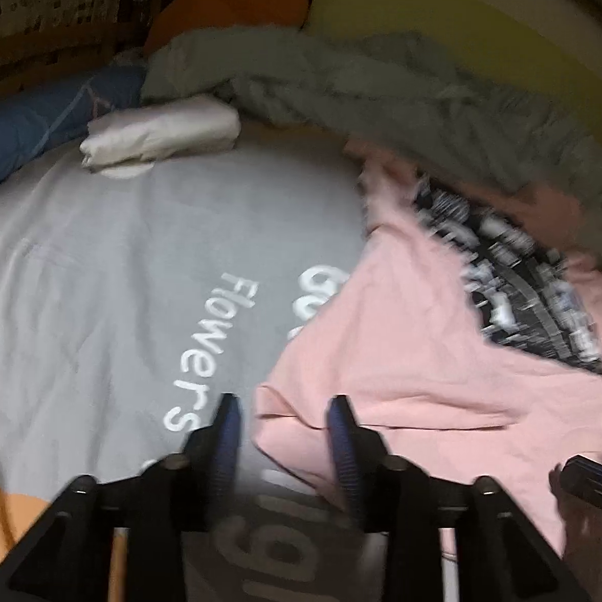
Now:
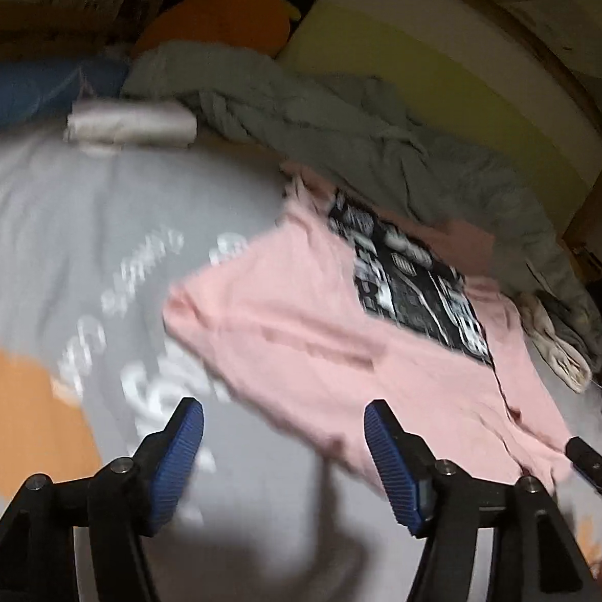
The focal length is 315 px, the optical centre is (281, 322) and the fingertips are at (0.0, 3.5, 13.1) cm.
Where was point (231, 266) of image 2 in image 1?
[328, 325]
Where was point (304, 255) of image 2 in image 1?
[412, 283]
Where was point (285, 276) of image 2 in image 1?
[398, 324]
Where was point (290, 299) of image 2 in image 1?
[412, 362]
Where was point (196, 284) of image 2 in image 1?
[290, 368]
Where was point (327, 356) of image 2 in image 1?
[459, 433]
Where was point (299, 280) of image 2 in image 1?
[416, 324]
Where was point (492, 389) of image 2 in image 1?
out of view
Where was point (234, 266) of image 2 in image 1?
[332, 325]
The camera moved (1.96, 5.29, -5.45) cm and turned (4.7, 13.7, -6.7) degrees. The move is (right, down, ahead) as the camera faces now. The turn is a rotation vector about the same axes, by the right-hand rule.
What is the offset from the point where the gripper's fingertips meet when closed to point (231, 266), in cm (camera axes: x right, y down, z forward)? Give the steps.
Match in image 1: (328, 325)
Lens distortion: small
Without the rotation = (328, 325) rotated by (-4.7, -13.7, 6.7) degrees = (250, 352)
Parallax in y = 352 − 266 = 86 px
Pixels from centre = 352 − 322 = 30 px
Depth = (focal length × move down − pixels from centre × move ahead) ÷ parallax = (315 × 5.29 − 30 × (-5.45)) ÷ 86 = (1666.35 − (-163.5)) ÷ 86 = 1829.85 ÷ 86 = 21.3 cm
Right of the camera = (x − centre x) × depth ÷ focal length = (231 − 281) × 21.3 ÷ 315 = -3.4 cm
Down from the camera = (y − centre y) × depth ÷ focal length = (266 − 322) × 21.3 ÷ 315 = -3.8 cm
Offset = (right, down, depth) − fingertips = (-3.4, -3.8, 21.3) − (0.0, 3.5, 13.1) = (-3.4, -7.3, 8.2) cm
Between the fingers? no
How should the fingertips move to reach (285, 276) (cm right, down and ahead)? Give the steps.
Match in image 1: (398, 324)
Lens distortion: small
Without the rotation = (398, 324) rotated by (-4.7, -13.7, 6.7) degrees = (316, 358)
Parallax in y = 358 − 276 = 82 px
Pixels from centre = 358 − 322 = 36 px
Depth = (focal length × move down − pixels from centre × move ahead) ÷ parallax = (315 × 5.29 − 36 × (-5.45)) ÷ 82 = (1666.35 − (-196.2)) ÷ 82 = 1862.55 ÷ 82 = 22.7 cm
Right of the camera = (x − centre x) × depth ÷ focal length = (285 − 281) × 22.7 ÷ 315 = 0.3 cm
Down from the camera = (y − centre y) × depth ÷ focal length = (276 − 322) × 22.7 ÷ 315 = -3.3 cm
Offset = (right, down, depth) − fingertips = (0.3, -3.3, 22.7) − (0.0, 3.5, 13.1) = (0.3, -6.8, 9.6) cm
Between the fingers? no
